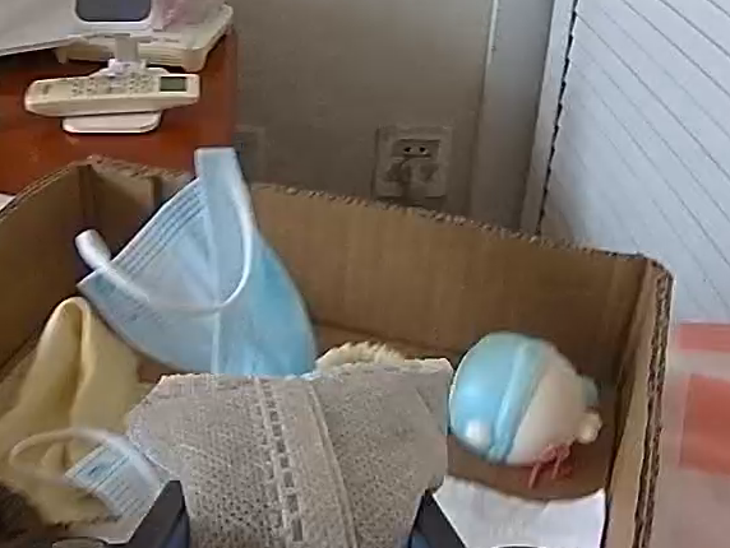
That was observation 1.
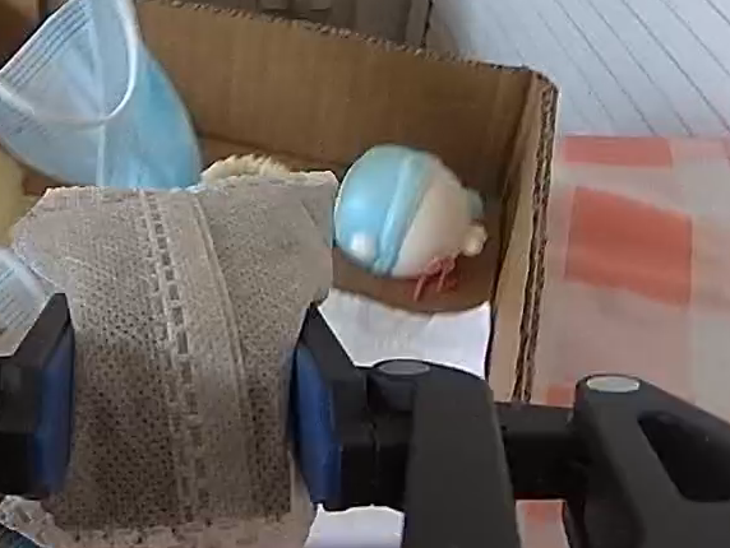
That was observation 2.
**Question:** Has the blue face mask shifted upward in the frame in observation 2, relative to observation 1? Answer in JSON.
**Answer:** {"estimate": "yes"}

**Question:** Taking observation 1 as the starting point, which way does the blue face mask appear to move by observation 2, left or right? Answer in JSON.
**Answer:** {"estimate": "left"}

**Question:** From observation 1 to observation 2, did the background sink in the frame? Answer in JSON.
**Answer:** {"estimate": "no"}

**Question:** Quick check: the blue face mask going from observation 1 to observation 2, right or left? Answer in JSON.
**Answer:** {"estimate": "left"}

